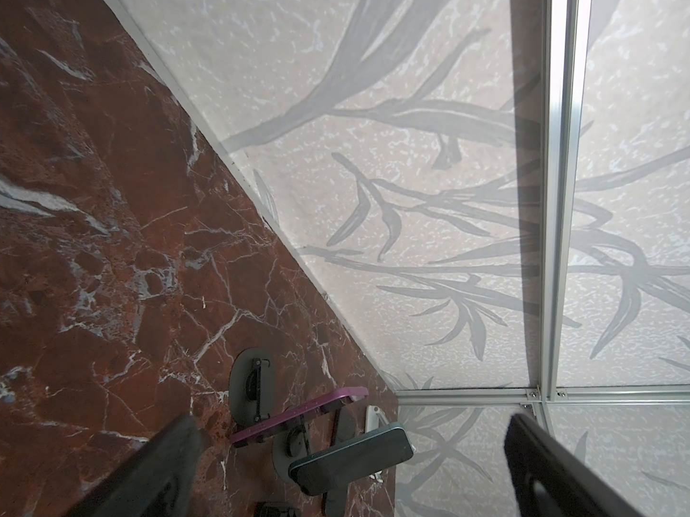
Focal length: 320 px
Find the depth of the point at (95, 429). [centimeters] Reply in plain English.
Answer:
The depth of the point at (95, 429) is 24.8 cm.
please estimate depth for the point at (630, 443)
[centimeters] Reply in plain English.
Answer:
Along the camera's viewing axis, the point at (630, 443) is 71.1 cm out.
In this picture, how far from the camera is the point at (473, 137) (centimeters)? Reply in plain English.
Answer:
The point at (473, 137) is at a depth of 38.5 cm.
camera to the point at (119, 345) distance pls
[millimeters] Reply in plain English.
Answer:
Along the camera's viewing axis, the point at (119, 345) is 270 mm out.
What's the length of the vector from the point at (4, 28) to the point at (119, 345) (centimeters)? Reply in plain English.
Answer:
Measured in 3D, the distance from the point at (4, 28) to the point at (119, 345) is 23.0 cm.
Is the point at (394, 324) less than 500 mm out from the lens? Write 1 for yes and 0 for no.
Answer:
0
